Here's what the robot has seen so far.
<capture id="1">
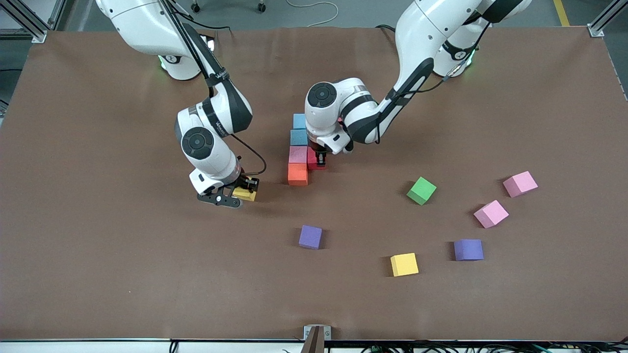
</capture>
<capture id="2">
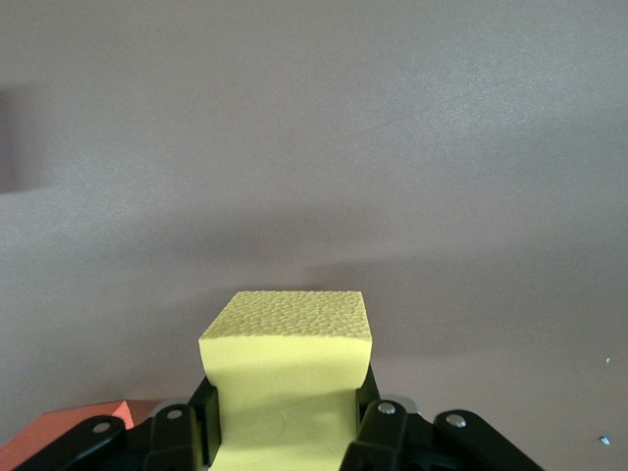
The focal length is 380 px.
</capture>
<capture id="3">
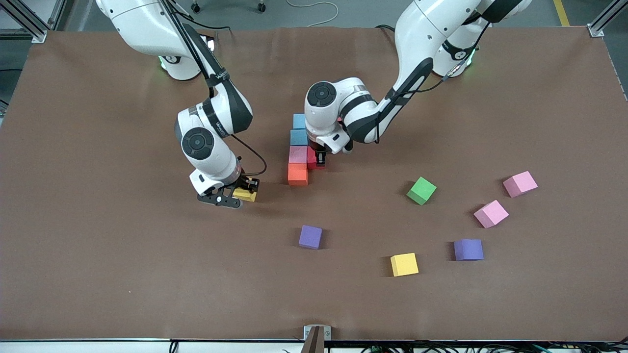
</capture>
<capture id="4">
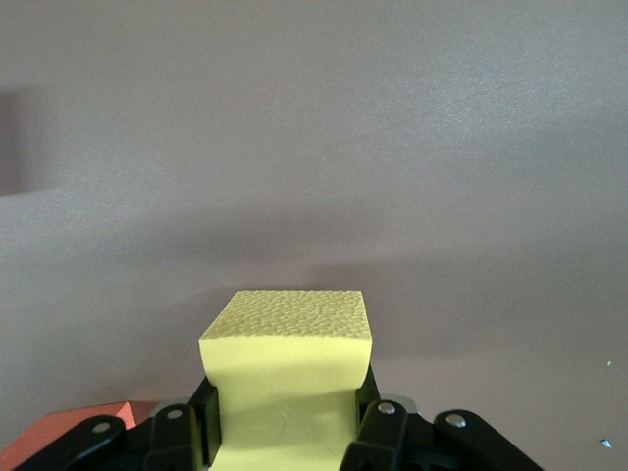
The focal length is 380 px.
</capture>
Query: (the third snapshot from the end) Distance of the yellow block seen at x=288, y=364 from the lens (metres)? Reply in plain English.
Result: Depth: 0.125 metres.
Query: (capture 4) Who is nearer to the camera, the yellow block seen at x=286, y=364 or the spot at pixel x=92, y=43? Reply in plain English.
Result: The yellow block seen at x=286, y=364 sits closer.
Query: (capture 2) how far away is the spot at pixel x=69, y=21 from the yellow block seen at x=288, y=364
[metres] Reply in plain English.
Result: About 0.230 metres.
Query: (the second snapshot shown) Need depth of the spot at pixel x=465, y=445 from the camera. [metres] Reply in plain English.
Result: About 0.096 metres from the camera.
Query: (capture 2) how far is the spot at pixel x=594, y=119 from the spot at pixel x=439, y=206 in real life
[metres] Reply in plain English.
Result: roughly 0.099 metres
